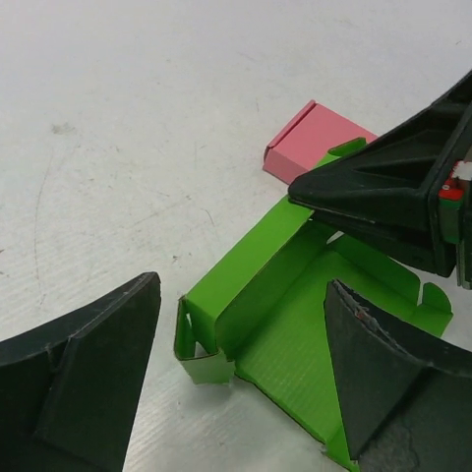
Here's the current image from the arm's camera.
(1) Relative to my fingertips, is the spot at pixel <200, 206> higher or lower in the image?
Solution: higher
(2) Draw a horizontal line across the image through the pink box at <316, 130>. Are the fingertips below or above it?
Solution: below
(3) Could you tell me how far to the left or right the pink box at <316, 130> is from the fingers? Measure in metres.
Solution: right by 0.057 m
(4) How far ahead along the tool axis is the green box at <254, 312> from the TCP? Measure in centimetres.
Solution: around 3.8 cm
